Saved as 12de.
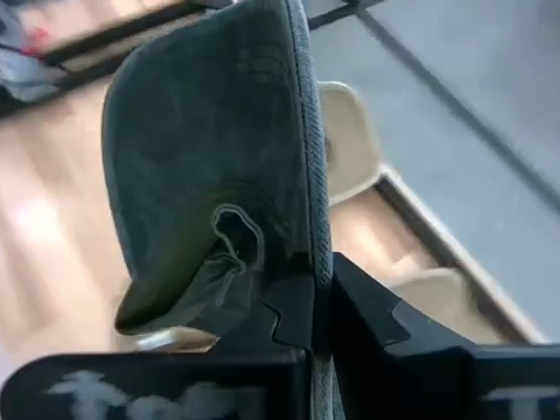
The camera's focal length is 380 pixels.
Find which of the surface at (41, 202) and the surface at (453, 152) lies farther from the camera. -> It would be the surface at (453, 152).
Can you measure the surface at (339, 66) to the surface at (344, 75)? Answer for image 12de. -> Somewhere around 0.07m.
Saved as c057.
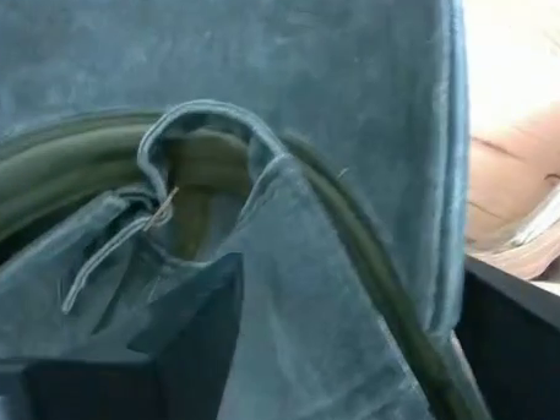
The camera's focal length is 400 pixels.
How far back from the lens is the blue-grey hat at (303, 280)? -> 0.11m.
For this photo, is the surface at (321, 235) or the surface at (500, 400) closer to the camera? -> the surface at (500, 400)
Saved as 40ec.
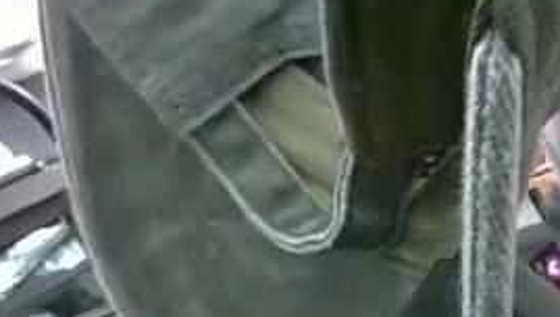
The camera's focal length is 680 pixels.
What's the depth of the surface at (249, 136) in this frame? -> Maybe 0.15m.
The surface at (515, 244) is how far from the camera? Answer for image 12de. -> 1.44m.
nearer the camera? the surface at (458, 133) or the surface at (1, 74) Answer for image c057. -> It's the surface at (458, 133).
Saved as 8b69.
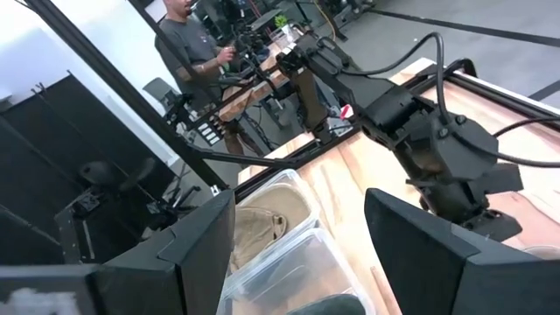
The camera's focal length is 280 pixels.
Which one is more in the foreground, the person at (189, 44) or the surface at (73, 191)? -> The person at (189, 44) is in front.
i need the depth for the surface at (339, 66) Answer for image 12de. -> Looks like 1.75m.
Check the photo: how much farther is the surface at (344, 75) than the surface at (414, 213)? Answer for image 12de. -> About 1.22m.
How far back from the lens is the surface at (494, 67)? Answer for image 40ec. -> I'd estimate 0.07m.
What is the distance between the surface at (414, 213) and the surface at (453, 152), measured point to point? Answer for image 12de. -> It comes to 1.26m.
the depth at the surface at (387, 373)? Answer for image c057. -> It's about 0.09m away.
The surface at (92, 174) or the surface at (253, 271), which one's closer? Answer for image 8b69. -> I'd say the surface at (253, 271).
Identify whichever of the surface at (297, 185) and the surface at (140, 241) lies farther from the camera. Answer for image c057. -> I'd go with the surface at (140, 241).
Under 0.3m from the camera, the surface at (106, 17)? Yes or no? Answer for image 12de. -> no
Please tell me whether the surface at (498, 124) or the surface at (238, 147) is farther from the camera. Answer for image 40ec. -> The surface at (238, 147) is further.
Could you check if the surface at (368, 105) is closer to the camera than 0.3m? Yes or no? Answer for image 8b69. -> no
